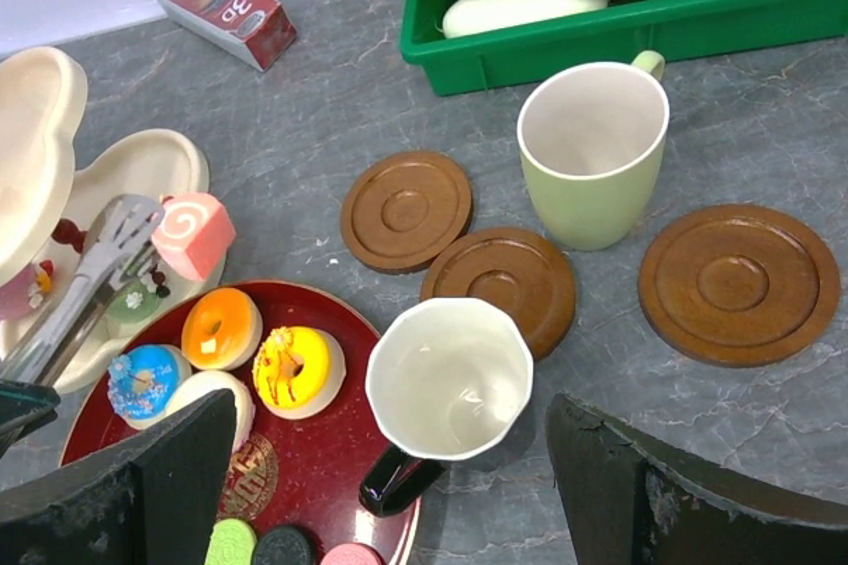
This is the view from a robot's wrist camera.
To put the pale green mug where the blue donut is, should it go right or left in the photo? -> left
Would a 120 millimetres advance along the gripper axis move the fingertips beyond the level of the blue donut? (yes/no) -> no
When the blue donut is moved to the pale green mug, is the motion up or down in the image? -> up
